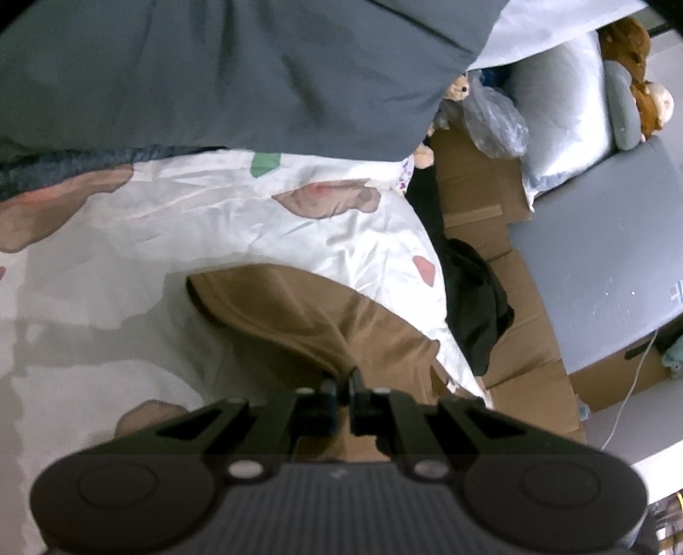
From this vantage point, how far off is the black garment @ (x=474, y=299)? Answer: I'd estimate 60.8 centimeters.
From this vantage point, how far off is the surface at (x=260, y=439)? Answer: I'd estimate 7.2 centimeters.
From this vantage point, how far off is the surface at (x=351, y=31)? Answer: I'd estimate 21.2 centimeters.
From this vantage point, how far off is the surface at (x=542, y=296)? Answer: I'd estimate 67.0 centimeters.
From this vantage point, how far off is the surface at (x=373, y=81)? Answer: I'd estimate 28.8 centimeters.
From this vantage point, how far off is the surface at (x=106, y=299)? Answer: I'd estimate 18.8 centimeters.
